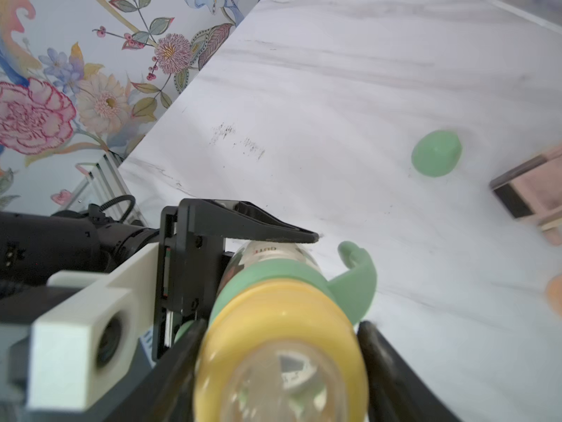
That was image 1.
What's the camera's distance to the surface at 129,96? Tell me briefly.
56 cm, roughly.
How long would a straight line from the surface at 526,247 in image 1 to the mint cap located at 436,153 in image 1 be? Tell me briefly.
I'd say 16 cm.
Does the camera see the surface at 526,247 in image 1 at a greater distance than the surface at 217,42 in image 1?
No.
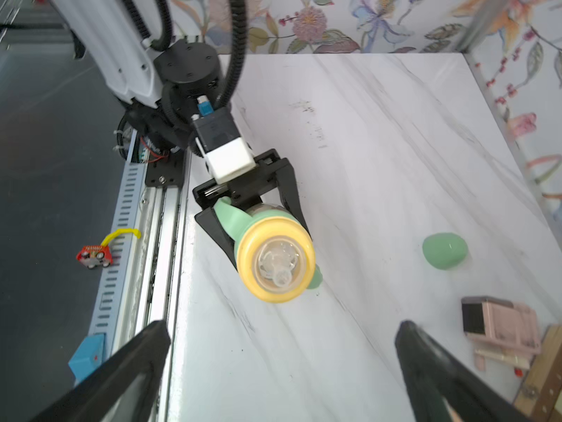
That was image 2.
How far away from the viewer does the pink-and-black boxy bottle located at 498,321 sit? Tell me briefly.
Around 35 cm.
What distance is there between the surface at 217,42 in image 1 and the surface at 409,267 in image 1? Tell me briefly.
The distance is about 65 cm.
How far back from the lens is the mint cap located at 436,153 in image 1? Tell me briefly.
About 32 cm from the camera.
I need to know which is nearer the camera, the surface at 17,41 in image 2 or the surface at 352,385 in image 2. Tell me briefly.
The surface at 352,385 in image 2 is closer to the camera.
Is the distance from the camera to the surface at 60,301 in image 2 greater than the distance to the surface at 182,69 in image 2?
Yes.
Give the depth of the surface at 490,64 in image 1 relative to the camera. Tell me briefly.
35 cm or so.
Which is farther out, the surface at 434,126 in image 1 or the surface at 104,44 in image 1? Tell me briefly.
The surface at 104,44 in image 1, I'd say.
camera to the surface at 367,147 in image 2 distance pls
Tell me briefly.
Maybe 51 cm.
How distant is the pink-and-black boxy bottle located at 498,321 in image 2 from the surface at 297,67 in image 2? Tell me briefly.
About 61 cm, straight-line.
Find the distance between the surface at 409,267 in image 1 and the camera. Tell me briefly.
The surface at 409,267 in image 1 sits about 34 cm away.
